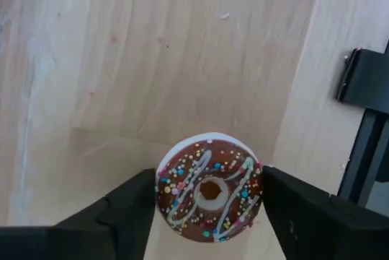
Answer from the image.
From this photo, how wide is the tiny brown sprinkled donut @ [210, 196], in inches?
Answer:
1.7 in
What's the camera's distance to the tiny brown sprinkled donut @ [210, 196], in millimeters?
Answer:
96 mm
